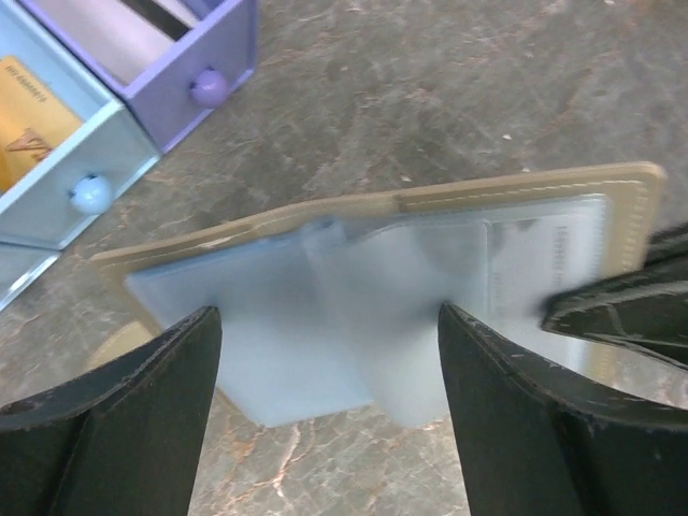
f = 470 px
Is the yellow card less than 300 millimeters from where the fingers end? Write 1 for yes and 0 for no.
Answer: 1
